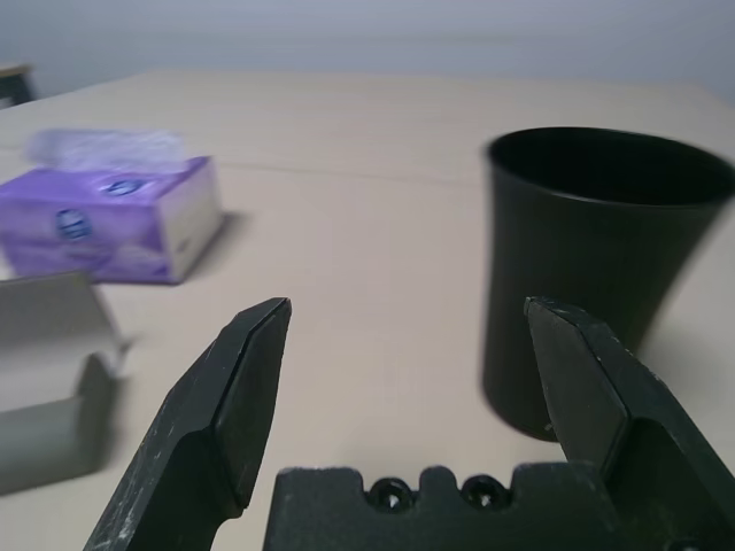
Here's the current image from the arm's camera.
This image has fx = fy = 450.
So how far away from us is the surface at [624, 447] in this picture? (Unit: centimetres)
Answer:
The surface at [624, 447] sits about 8 cm away.
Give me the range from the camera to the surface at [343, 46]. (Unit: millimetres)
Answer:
1017 mm or so.
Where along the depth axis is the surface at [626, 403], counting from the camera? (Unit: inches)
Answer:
I'd estimate 3 in.
